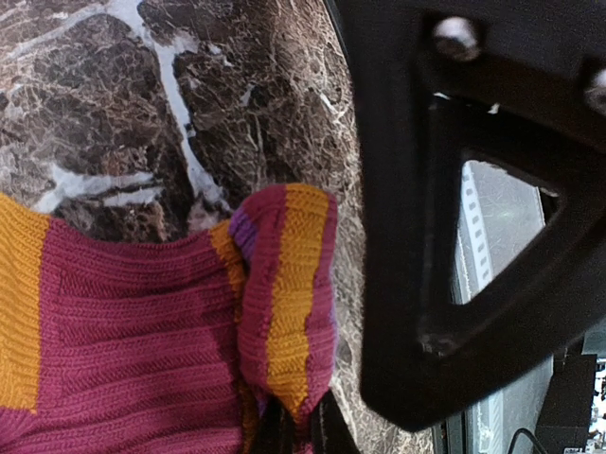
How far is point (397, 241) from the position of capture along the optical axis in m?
0.046

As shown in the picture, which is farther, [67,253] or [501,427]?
[501,427]

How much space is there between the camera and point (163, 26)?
0.305 ft

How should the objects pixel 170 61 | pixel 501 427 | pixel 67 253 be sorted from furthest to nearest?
pixel 501 427 → pixel 170 61 → pixel 67 253

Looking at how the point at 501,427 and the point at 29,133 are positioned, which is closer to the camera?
the point at 29,133

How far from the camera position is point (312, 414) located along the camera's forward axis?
74 mm

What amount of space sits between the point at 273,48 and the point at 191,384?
12.8cm

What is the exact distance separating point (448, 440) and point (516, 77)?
227mm

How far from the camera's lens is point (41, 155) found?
2.61 inches

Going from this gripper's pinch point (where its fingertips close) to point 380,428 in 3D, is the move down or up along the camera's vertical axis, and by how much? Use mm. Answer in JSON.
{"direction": "down", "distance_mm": 40}

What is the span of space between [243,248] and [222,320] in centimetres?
2.1

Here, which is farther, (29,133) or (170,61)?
(170,61)

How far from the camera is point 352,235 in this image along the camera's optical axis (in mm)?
135

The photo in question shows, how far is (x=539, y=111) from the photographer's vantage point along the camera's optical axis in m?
0.036

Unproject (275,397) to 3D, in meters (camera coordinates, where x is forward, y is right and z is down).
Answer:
(0.077, -0.005, 0.044)

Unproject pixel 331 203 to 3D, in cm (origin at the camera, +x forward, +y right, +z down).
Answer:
(7.8, 0.9, -0.6)

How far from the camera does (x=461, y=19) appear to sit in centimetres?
3.3

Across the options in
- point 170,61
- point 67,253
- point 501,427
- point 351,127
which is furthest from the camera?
point 501,427

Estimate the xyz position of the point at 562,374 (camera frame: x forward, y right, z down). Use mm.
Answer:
(443, 527, 287)

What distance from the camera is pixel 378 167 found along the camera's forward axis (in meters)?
0.044

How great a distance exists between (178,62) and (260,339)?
0.091m

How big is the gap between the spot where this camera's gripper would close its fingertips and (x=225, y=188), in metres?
0.071

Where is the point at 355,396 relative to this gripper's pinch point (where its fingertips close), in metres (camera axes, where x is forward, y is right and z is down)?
(0.030, 0.023, 0.017)

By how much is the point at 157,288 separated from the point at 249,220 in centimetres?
3.0

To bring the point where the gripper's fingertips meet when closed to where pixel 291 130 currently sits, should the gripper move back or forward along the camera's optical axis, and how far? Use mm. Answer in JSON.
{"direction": "forward", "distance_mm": 31}

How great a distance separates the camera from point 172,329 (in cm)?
7.8

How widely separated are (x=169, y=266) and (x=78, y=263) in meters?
0.024
